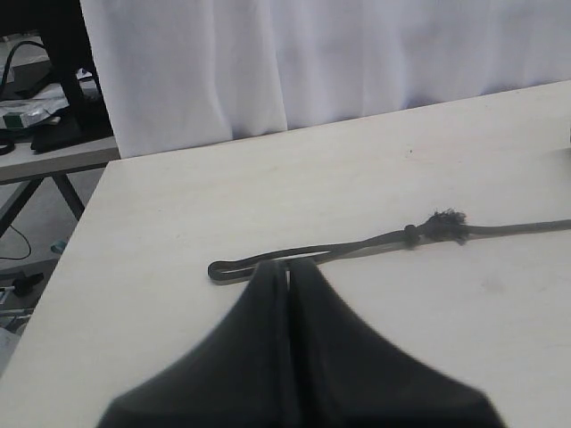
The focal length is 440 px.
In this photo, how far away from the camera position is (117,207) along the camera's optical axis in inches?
21.84

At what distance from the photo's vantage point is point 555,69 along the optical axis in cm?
69.9

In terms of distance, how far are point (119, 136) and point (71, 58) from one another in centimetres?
17.5

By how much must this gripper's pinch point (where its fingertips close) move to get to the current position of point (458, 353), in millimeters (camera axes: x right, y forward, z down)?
(121, 193, 80)

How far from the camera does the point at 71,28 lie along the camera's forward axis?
0.686m

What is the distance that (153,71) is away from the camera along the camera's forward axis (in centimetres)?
61.0

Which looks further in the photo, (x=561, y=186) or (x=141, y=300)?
(x=561, y=186)

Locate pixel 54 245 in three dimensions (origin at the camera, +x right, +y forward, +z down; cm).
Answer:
(-64.4, 124.6, 14.5)

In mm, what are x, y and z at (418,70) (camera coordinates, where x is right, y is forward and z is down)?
(206, 675, -189)

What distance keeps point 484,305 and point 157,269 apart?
11.69 inches

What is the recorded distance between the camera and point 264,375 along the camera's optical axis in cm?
6.3

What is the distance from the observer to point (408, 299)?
36.1cm

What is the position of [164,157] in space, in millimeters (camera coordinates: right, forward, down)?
(-181, 666, -56)

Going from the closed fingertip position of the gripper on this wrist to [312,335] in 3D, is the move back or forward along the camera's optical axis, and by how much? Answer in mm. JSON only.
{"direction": "back", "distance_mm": 43}

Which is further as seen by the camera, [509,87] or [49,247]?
[49,247]

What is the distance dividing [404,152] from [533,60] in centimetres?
29.6

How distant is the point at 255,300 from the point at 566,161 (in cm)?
53.0

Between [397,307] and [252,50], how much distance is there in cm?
41.0

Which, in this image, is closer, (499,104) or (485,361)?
(485,361)

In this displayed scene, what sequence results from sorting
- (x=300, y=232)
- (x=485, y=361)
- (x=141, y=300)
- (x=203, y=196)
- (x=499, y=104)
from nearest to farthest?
(x=485, y=361), (x=141, y=300), (x=300, y=232), (x=203, y=196), (x=499, y=104)

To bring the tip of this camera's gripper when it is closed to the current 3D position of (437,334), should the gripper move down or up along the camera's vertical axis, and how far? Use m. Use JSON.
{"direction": "down", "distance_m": 0.072}

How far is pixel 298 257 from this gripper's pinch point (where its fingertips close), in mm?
302

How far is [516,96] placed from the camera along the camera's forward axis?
68.1 centimetres

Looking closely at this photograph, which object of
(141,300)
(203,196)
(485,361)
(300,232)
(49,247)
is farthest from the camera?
(49,247)

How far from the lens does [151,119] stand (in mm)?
647

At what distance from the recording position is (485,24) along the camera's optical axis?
650mm

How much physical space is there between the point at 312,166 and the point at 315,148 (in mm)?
54
